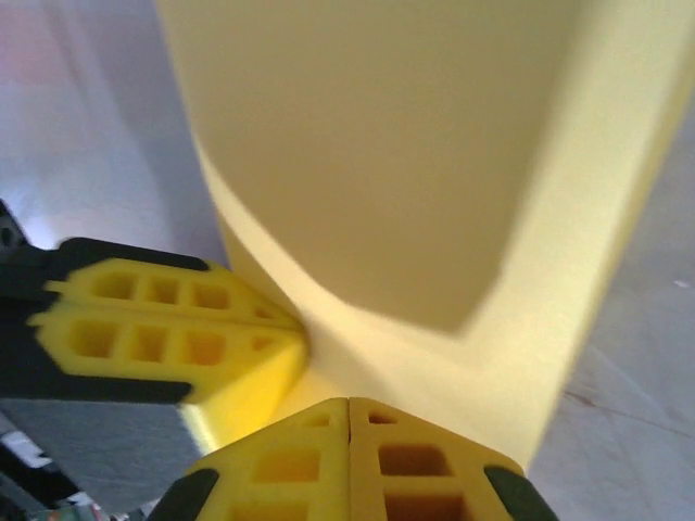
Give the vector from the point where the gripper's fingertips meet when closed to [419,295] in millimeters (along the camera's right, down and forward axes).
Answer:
(15, -28, 1)

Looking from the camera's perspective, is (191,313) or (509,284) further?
(191,313)

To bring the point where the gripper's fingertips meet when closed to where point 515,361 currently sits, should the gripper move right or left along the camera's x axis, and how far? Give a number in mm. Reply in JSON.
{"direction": "right", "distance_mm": 32}

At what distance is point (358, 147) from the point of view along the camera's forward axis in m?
0.09

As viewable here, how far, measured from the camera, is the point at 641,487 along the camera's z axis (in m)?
0.07

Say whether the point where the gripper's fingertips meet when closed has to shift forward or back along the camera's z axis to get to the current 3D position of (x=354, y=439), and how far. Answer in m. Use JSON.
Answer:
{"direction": "back", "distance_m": 0.021}

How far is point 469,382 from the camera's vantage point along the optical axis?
91mm

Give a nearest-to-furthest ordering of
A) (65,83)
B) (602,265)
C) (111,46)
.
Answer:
(602,265)
(111,46)
(65,83)

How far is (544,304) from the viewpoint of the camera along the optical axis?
75 mm

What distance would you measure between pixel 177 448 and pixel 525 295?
0.08 meters

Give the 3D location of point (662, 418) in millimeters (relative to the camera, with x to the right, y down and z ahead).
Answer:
(51, 25, 67)

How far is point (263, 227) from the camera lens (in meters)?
0.12

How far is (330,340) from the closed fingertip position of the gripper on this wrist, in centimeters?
3.0

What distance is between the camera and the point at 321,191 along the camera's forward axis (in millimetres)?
105

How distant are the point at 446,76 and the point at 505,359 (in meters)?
0.05

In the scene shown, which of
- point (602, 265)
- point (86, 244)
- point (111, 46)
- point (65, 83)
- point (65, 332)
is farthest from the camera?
point (65, 83)

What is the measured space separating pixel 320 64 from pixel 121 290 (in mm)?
77

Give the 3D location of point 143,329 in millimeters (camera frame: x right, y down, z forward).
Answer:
(-48, 16, 102)

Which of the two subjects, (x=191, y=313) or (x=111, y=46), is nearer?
(x=191, y=313)

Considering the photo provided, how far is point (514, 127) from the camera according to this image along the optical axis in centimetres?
7.0

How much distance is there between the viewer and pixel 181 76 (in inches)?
5.18

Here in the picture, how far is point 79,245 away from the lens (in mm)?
115

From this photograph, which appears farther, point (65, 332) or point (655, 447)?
point (65, 332)

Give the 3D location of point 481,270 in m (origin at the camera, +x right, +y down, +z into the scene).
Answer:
(0.027, 0.002, 0.081)

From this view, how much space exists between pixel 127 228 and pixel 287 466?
16.4cm

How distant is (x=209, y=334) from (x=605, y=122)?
0.09 m

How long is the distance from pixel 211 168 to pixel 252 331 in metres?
0.06
